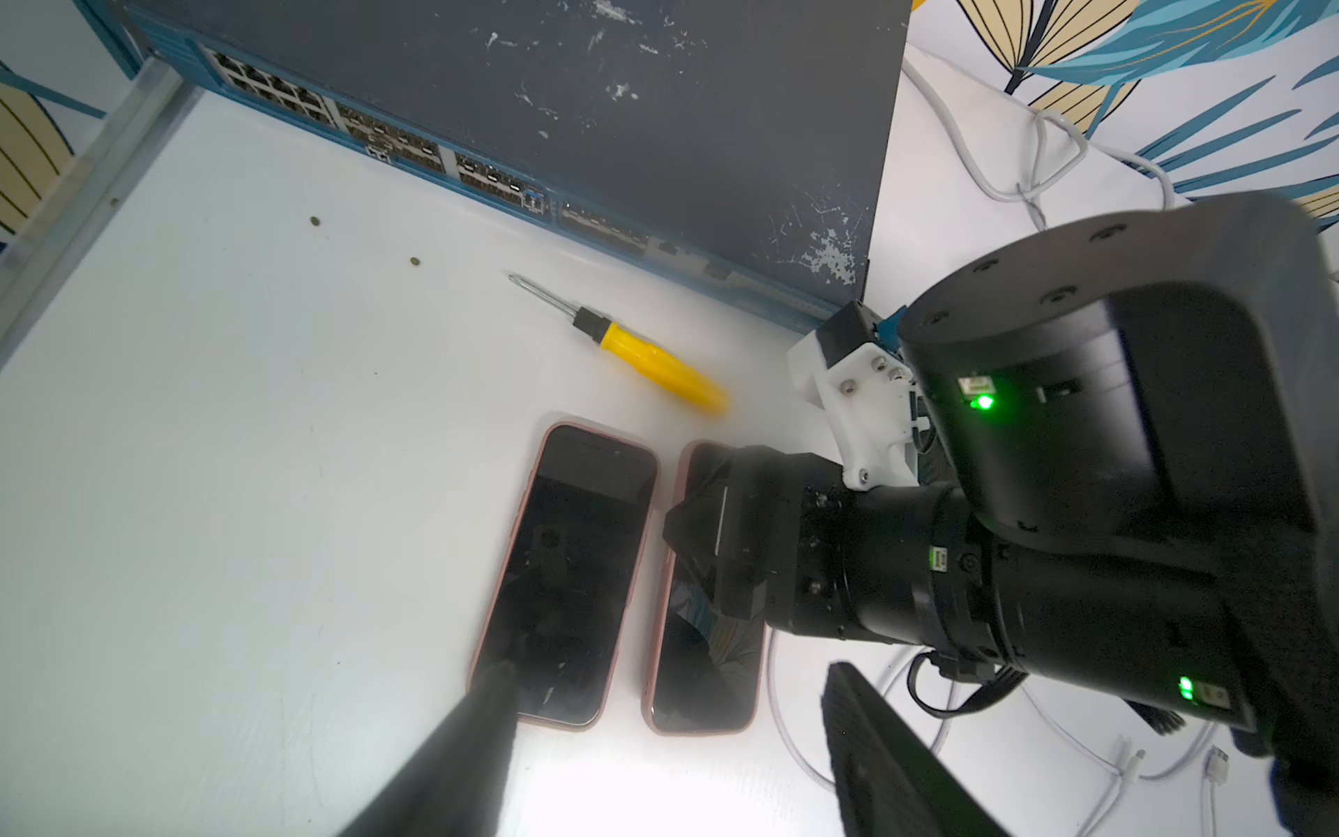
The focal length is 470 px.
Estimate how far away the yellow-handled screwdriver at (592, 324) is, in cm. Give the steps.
True size ≈ 16.4 cm
Opposite edges: (510, 272), (727, 409)
Apparent size = √((727 - 510)² + (409 - 272)²) = 257 px
Depth = focal length × true size / apparent size = 470 × 16.4 / 257 = 30.0 cm
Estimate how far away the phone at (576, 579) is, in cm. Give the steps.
True size ≈ 7.1 cm
Opposite edges: (506, 559), (629, 594)
Apparent size = √((629 - 506)² + (594 - 559)²) = 128 px
Depth = focal length × true size / apparent size = 470 × 7.1 / 128 = 26.1 cm
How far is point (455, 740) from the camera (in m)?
0.07
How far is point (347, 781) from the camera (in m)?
0.23
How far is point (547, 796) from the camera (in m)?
0.25
